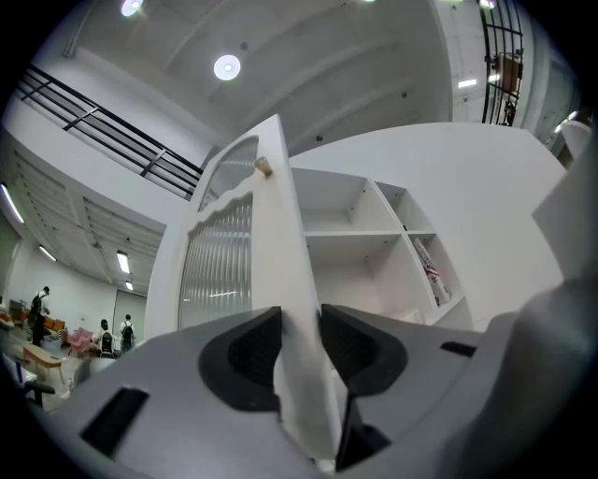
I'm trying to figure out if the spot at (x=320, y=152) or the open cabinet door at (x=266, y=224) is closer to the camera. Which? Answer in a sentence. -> The open cabinet door at (x=266, y=224) is closest.
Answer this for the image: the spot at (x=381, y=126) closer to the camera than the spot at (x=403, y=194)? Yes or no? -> No
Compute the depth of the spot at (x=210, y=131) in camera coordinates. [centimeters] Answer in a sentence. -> That's 232.4 cm.
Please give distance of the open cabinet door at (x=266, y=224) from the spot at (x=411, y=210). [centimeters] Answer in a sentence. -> The distance is about 84.0 cm.
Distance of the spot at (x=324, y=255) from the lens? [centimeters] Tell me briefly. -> About 49.1 cm.
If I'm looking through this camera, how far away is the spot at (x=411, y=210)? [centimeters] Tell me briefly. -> Around 65.5 cm.
